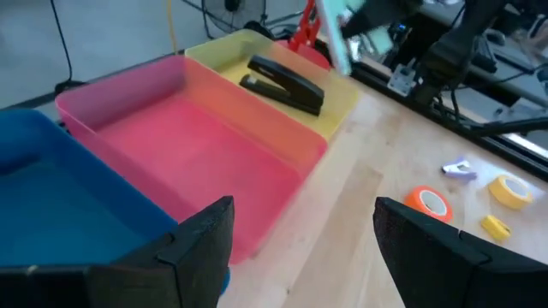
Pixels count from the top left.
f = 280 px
Given the gripper's current pointing direction, how far ahead of the fingertips is the black stapler (cm)? Tell me briefly.
Roughly 40.4 cm ahead of the tips.

Gripper pointing at the black stapler with under 3 cm of offset from its axis? Write 1 for yes and 0 for no.
1

